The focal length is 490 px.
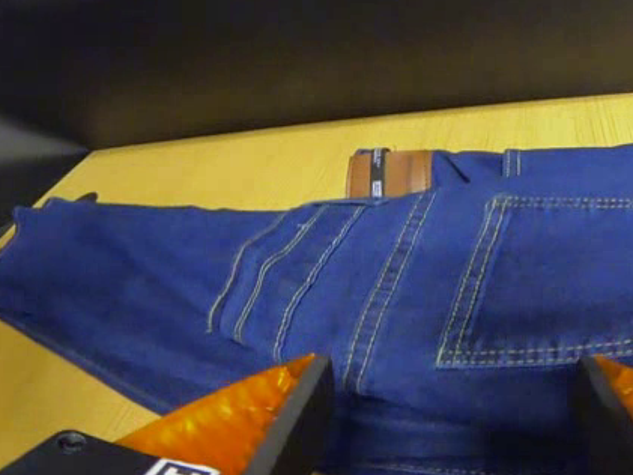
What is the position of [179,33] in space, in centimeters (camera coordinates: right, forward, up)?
(-13.9, 40.3, 20.4)

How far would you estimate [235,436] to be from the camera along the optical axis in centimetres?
11.2

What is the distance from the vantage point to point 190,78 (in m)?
0.45

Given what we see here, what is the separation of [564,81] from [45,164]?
735 mm

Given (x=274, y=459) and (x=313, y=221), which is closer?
(x=274, y=459)

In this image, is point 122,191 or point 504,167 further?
point 122,191

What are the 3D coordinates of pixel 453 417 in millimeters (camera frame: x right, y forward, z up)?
(52, 185, -87)

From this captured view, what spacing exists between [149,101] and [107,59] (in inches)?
2.90

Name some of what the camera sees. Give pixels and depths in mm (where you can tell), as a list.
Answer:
- waist [447,471]: 178 mm
- jeans [447,290]

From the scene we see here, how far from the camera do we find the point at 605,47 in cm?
28.7

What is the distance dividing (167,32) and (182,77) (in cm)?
6.0

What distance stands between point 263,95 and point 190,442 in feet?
1.30

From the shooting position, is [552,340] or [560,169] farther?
[560,169]

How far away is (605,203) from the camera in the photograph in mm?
229

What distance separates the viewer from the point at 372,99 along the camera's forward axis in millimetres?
407

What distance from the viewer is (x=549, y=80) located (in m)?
0.33

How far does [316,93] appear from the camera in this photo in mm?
421

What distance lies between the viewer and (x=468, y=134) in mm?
370
